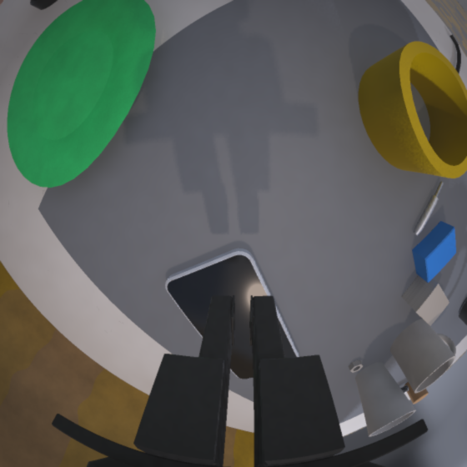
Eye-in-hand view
In the plane at right angles to the fingers, the tool must move to align with the block @ x=426, y=298 by 17.9 centimeters to the right and 2.7 centimeters down.
To line up with the roll of tape @ x=399, y=116, the gripper must shift right.
The Euclidean distance from the gripper fingertips to the plug @ x=428, y=211 is 17.8 centimeters.
For the fingertips to be even with the spot at pixel x=56, y=347, the arm must advance 5.8 centimeters.
For the tool tip to get to the nut @ x=354, y=364, move it 14.4 centimeters to the right, 14.2 centimeters down and 4.1 centimeters forward.
